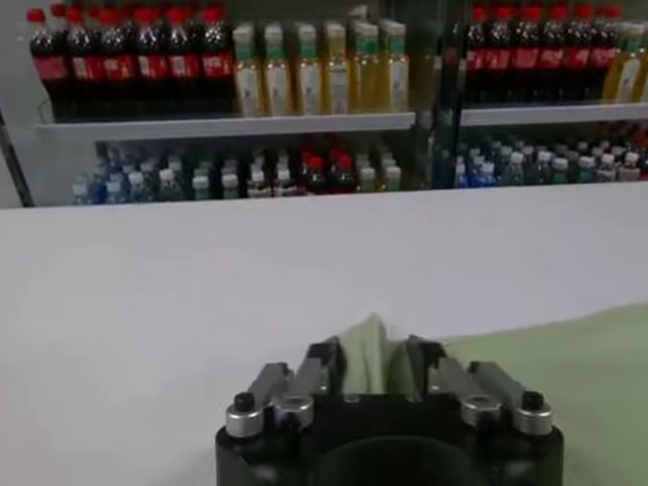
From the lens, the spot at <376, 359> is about 235 millimeters away.
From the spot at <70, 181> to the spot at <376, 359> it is 1166 millimeters.
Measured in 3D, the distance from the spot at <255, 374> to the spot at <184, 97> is 972 millimeters.
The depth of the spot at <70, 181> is 1155 millimeters.
